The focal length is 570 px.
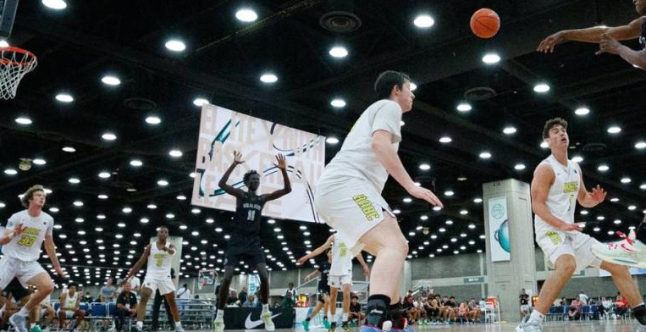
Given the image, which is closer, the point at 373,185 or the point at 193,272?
the point at 373,185

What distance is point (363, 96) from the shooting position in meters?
12.8

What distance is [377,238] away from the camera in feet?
10.2

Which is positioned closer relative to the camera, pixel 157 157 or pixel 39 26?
pixel 39 26

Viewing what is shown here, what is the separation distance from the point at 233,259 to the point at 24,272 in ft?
8.16

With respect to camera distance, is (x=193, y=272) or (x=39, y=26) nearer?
(x=39, y=26)

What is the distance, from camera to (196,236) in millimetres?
38926

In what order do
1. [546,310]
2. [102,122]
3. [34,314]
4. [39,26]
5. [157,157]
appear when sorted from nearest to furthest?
[546,310]
[39,26]
[34,314]
[102,122]
[157,157]

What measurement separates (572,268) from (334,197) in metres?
2.29

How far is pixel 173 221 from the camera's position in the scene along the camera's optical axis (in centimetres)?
3211

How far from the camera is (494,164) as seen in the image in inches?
775

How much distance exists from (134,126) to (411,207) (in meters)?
16.2

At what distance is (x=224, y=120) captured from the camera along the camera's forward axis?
11.6m

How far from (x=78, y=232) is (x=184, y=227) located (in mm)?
7420

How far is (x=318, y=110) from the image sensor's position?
47.4ft

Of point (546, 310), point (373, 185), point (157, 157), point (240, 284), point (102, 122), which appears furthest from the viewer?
point (240, 284)

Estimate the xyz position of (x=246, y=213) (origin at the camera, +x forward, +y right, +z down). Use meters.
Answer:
(7.49, -0.99, 0.61)

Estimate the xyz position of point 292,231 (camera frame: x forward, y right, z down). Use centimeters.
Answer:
(3523, -186, 404)

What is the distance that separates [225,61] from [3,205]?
19.8 meters

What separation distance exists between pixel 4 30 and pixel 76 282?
2936 inches

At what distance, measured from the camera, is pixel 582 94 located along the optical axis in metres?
13.5

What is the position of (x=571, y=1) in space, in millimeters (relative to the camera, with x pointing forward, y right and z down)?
(9381, 4200, -2790)

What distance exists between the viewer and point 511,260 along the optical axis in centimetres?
1941
